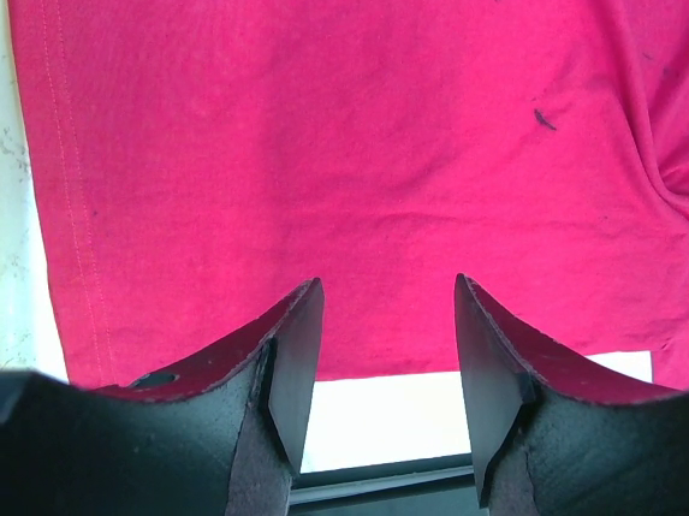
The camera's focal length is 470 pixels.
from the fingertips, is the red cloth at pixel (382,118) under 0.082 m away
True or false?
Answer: False
